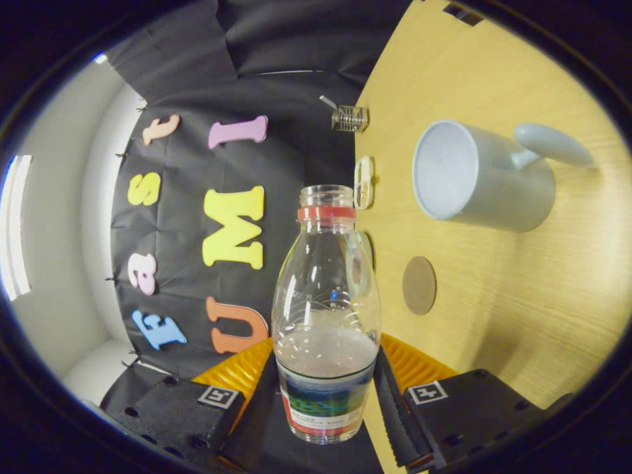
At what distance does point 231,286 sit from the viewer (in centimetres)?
85.3

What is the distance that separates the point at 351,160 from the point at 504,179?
784 millimetres

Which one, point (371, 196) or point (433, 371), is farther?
point (371, 196)

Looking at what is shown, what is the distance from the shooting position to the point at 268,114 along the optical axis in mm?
820

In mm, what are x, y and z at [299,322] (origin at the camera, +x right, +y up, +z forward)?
(-8, -46, 96)

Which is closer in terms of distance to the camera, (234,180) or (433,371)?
(433,371)

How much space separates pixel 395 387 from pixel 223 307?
0.939 m

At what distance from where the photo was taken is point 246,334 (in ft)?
2.804

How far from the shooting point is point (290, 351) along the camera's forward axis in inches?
3.72

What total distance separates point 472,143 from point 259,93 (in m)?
1.088

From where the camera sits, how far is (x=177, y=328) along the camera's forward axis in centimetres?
88.4

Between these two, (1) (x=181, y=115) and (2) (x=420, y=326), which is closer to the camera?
(2) (x=420, y=326)

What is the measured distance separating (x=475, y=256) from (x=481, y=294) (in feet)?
0.148

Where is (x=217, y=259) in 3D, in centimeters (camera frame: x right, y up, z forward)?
(-41.2, -10.0, 85.5)

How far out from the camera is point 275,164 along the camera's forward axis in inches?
32.33

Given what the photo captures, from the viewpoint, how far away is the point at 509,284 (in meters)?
0.134

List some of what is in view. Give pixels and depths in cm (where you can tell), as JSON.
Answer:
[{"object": "wooden table", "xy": [526, 300]}, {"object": "white wall", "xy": [59, 267]}, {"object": "clear plastic bottle", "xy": [326, 294]}, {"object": "white cup", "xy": [479, 175], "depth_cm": 8.5}, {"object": "round brown coaster", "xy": [419, 285], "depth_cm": 30.4}]

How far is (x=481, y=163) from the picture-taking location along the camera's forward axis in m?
0.083
